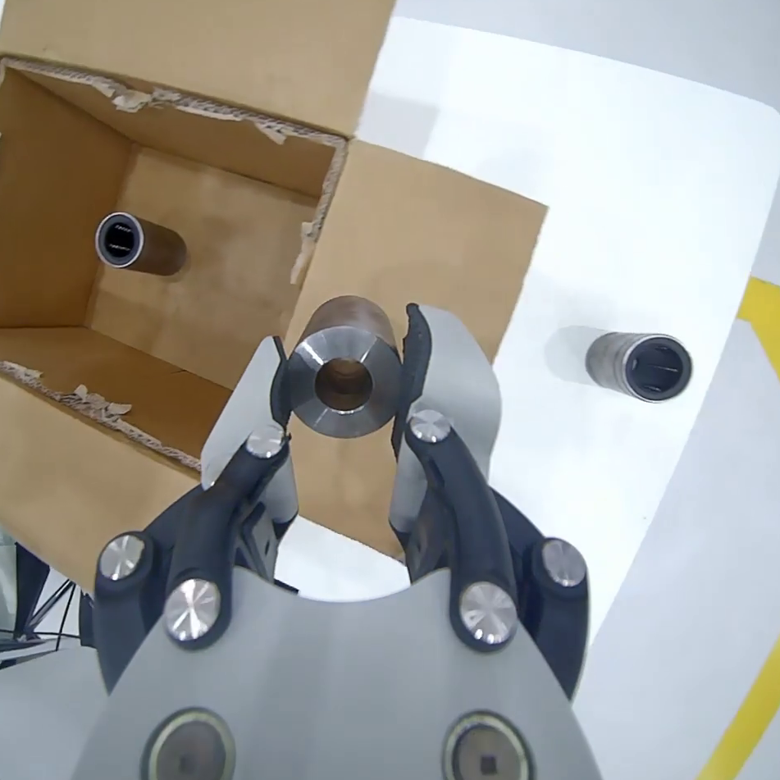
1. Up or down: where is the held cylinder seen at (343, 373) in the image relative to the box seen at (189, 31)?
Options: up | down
down
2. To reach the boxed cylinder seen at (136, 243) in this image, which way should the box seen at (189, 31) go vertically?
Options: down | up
down
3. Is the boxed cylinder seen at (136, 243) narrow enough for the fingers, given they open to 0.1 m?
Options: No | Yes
Yes
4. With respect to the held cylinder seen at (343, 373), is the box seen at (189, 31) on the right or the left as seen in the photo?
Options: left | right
left
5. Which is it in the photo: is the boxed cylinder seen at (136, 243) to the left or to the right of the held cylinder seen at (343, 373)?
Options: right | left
left
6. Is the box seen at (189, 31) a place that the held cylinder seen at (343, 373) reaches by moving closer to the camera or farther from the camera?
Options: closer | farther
farther
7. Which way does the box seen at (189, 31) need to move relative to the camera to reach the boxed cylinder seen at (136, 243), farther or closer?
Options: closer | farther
farther
